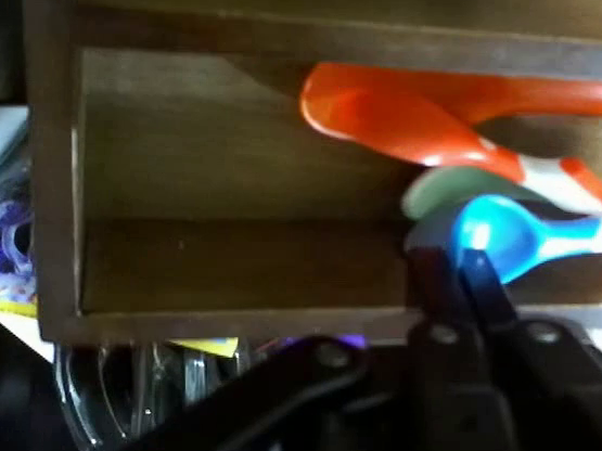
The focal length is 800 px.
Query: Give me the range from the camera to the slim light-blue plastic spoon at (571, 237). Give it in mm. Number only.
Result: 195
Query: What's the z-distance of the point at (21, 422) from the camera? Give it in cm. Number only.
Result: 72.7
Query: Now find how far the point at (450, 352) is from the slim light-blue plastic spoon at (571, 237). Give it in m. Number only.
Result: 0.086
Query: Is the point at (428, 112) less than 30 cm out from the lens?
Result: Yes.
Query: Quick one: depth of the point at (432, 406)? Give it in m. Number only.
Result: 0.101
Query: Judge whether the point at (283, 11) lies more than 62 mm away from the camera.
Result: Yes.
